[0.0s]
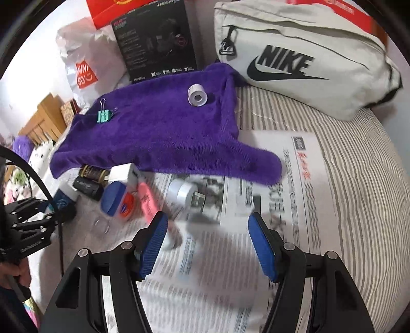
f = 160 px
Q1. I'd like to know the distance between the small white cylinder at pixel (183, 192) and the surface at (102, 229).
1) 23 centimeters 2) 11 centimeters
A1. 2

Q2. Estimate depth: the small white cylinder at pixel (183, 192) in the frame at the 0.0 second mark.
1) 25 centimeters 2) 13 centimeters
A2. 2

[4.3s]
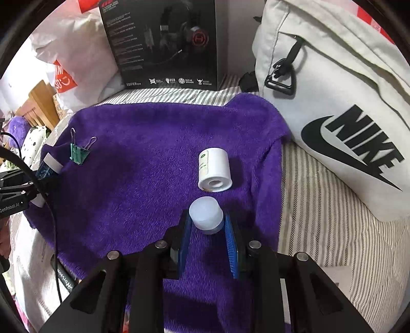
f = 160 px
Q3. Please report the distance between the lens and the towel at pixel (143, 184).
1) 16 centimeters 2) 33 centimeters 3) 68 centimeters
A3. 1

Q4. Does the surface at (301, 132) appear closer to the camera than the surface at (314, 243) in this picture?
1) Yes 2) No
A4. 2

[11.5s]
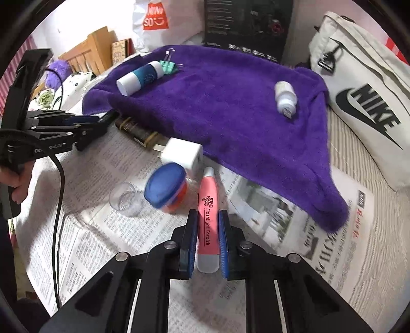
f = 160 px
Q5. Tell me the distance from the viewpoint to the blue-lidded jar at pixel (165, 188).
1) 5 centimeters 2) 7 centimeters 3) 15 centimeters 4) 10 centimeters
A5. 4

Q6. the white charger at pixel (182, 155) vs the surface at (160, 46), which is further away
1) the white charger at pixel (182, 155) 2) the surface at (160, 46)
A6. 2

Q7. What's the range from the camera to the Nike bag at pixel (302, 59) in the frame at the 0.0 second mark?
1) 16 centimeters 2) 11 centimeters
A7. 1

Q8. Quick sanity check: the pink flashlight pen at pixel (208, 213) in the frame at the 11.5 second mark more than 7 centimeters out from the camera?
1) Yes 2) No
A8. 1

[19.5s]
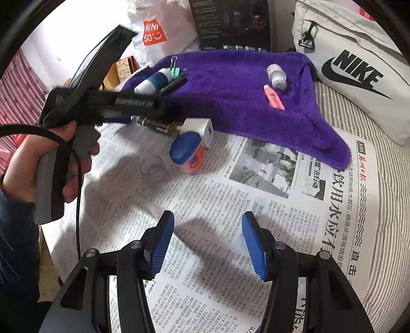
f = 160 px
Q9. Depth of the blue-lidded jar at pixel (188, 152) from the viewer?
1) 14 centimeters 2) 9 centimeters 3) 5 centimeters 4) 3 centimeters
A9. 1

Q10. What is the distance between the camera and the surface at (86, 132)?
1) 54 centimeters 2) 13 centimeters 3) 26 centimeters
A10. 2

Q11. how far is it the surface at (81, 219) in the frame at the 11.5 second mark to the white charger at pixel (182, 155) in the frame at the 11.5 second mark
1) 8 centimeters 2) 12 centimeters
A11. 2

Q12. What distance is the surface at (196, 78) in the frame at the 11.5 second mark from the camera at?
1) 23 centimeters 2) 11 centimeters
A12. 1

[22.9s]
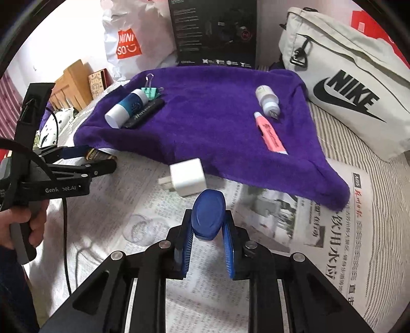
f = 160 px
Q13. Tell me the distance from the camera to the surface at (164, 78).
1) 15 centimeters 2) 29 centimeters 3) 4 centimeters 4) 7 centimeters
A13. 2

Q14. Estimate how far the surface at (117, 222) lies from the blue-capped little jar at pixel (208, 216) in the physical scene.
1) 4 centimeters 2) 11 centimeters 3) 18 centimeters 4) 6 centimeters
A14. 2

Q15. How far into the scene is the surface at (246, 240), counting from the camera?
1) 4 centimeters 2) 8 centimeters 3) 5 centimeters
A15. 2

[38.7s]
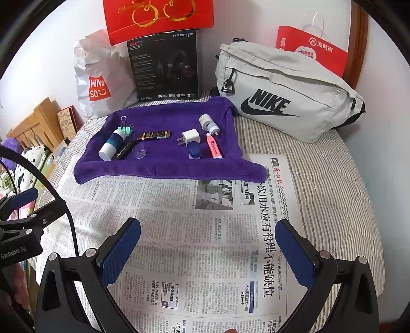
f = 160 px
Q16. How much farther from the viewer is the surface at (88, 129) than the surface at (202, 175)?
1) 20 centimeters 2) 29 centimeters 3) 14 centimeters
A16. 3

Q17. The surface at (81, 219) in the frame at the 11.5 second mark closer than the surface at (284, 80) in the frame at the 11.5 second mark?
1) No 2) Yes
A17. 2

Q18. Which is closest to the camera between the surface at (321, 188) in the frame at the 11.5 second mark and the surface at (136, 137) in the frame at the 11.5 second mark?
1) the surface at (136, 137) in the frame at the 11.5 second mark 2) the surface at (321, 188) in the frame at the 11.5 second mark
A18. 2

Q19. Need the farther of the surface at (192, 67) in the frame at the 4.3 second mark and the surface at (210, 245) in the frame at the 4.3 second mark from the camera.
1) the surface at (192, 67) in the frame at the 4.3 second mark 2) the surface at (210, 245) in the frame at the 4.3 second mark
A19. 1

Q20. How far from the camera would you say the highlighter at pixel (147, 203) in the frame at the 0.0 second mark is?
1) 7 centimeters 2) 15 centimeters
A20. 2

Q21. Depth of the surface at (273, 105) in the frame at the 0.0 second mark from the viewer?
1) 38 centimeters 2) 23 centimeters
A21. 2

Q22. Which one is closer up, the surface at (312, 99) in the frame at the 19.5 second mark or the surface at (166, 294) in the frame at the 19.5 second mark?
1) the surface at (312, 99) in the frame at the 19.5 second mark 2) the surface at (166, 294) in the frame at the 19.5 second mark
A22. 2

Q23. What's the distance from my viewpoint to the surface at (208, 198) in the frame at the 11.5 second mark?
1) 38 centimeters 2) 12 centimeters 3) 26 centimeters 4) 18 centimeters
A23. 2

